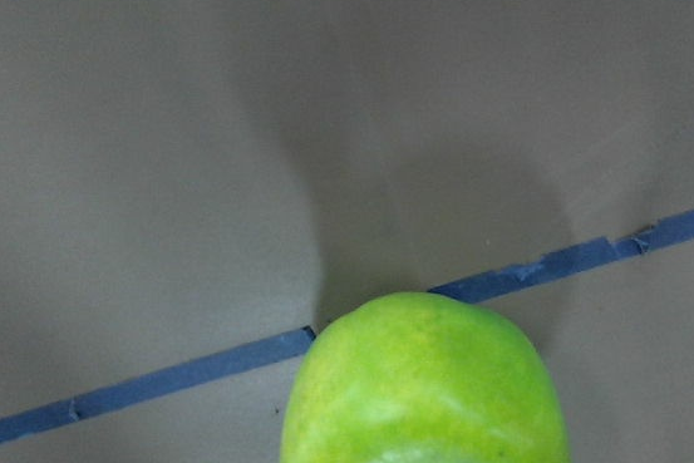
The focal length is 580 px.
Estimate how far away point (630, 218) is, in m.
0.18
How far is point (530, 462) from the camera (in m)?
0.14
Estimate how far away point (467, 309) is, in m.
0.16
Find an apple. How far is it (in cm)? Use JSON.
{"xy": [427, 458], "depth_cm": 13.3}
